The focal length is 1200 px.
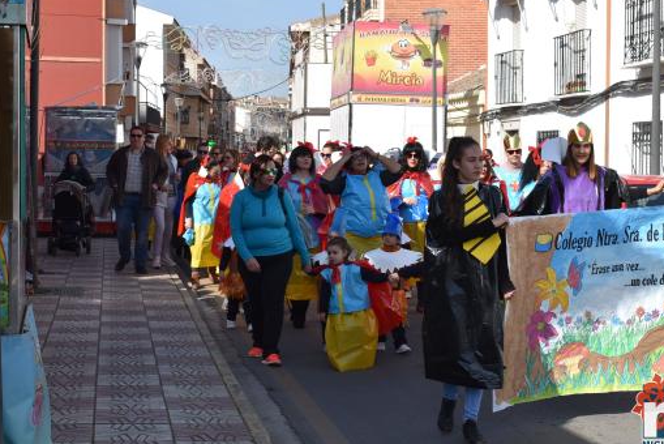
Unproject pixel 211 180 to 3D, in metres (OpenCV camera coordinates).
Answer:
(-1.50, -0.51, 14.99)

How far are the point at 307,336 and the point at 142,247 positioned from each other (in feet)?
15.7

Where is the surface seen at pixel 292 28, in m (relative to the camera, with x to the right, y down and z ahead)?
(-2.22, -11.01, 68.14)

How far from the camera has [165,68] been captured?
75.2 meters

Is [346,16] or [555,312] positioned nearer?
[555,312]

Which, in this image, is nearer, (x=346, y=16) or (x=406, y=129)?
(x=406, y=129)

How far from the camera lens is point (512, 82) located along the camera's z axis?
94.7ft

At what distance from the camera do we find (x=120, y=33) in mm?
43919

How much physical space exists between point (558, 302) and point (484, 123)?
24401 mm

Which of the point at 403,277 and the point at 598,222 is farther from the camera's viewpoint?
the point at 403,277

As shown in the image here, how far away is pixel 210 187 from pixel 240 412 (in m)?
7.67

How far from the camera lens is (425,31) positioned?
3563 cm

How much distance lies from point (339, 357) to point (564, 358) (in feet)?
8.18

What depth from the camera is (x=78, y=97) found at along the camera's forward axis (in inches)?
1669

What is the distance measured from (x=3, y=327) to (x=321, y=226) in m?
6.43

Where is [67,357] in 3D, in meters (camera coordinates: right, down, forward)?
(-2.06, 1.05, 9.38)

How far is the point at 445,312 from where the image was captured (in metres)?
6.92

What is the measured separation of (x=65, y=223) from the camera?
1794 centimetres

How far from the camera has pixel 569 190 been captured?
27.3ft

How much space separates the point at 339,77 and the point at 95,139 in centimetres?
1566

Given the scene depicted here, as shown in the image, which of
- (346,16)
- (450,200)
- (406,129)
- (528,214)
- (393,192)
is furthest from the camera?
(346,16)

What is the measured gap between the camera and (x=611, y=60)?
23.0 meters

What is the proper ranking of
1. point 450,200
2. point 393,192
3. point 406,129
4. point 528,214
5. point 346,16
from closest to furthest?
1. point 450,200
2. point 528,214
3. point 393,192
4. point 406,129
5. point 346,16
